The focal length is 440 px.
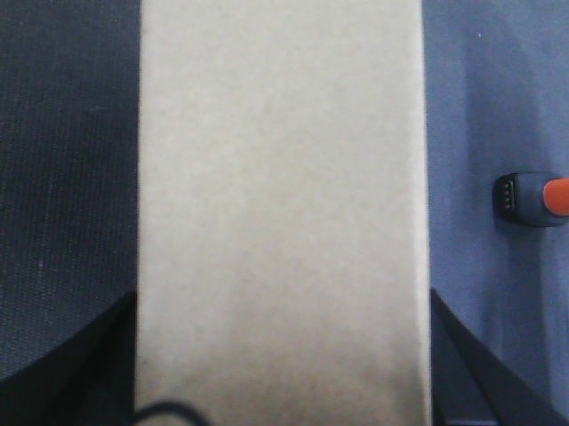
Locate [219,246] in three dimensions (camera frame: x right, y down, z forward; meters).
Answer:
(-0.010, 0.010, 0.080)

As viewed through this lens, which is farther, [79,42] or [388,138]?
[79,42]

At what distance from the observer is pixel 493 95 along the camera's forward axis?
438 millimetres

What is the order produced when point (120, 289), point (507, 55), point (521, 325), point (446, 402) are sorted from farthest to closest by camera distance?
point (507, 55) > point (521, 325) > point (120, 289) > point (446, 402)

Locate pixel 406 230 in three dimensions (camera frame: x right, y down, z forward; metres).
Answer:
(0.024, 0.007, 0.078)

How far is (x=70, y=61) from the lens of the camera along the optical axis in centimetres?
24.3

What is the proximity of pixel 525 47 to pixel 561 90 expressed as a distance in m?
0.072

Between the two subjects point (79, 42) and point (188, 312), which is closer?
point (188, 312)

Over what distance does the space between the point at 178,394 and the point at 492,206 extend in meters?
0.400

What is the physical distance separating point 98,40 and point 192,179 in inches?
8.18

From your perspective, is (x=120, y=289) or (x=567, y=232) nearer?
(x=120, y=289)

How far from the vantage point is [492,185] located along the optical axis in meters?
0.414

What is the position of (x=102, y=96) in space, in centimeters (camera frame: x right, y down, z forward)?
(-9.5, -5.4, 24.8)

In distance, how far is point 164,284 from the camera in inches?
3.13

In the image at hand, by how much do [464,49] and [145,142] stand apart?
1.372 feet

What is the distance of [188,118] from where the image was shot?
8.4 cm

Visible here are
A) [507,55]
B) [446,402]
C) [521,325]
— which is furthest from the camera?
[507,55]

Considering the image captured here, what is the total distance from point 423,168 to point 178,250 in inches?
1.85

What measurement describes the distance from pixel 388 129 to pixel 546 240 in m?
0.448

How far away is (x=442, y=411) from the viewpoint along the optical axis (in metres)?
0.069

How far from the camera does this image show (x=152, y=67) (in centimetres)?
8.6

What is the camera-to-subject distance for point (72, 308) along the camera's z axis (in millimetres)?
225

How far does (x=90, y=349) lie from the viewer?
7.7 cm
